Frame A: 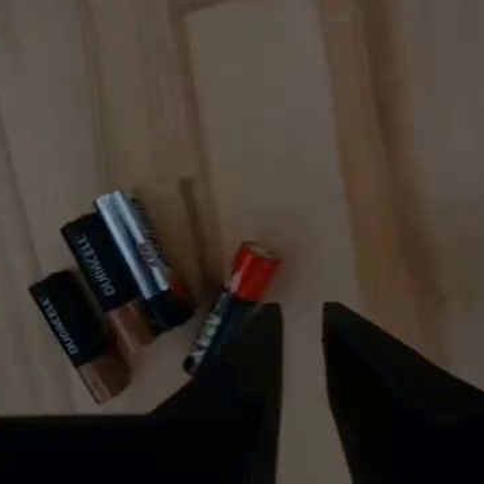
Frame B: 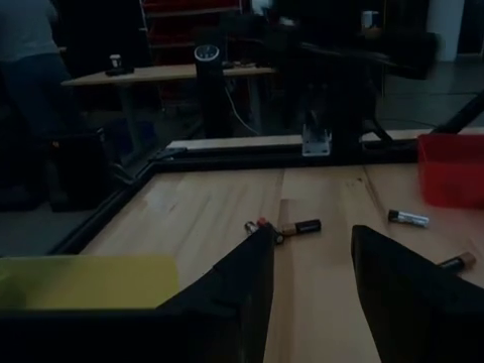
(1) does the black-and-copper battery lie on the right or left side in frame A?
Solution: Left.
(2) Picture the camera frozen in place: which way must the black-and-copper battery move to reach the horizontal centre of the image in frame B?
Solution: Left.
